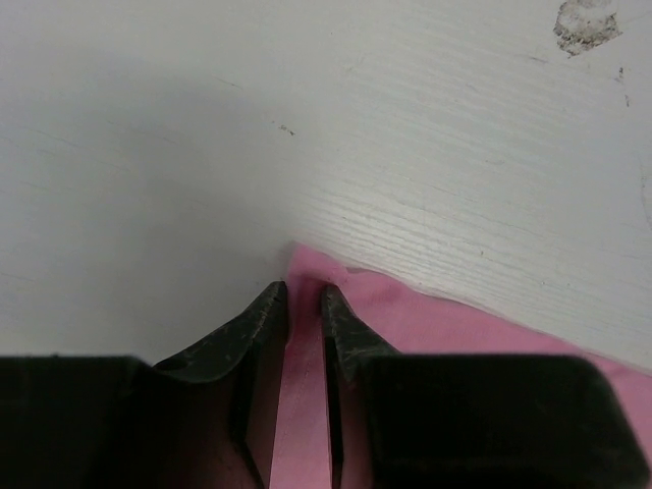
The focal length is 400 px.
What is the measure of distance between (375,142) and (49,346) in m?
0.143

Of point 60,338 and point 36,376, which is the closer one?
point 36,376

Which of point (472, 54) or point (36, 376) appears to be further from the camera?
point (472, 54)

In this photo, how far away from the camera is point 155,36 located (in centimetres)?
13.9

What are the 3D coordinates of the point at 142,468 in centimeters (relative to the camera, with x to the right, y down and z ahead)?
(-1.7, 2.1, 3.8)

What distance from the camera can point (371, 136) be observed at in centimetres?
14.9

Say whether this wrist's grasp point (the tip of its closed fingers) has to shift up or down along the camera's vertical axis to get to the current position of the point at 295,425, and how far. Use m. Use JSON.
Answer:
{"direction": "down", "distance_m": 0.053}

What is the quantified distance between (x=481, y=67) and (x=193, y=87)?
107 millimetres

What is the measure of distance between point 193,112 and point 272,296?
7.2cm

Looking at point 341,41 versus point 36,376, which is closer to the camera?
point 36,376

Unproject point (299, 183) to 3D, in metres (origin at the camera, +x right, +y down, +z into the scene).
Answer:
(-0.007, -0.024, 0.148)

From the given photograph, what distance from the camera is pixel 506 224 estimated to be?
0.157m

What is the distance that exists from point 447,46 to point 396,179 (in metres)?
0.053

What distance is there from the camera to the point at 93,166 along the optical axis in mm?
141

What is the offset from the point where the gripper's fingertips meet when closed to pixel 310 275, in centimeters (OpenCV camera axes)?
(0.2, -0.7, 0.1)

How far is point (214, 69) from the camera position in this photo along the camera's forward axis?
0.465ft

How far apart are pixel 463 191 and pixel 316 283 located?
6.7cm

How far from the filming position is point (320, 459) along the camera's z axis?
16.0 cm

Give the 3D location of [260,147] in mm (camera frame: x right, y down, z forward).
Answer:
(-21, -37, 146)

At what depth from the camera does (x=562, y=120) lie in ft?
0.509

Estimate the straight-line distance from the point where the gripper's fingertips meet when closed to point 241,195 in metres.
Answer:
0.043

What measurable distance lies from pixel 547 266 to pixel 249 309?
0.399ft

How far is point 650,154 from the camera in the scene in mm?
160

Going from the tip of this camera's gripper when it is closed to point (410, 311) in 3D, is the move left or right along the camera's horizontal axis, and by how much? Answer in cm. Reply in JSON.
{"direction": "right", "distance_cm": 4.1}

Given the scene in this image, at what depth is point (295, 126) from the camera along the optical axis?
0.479ft
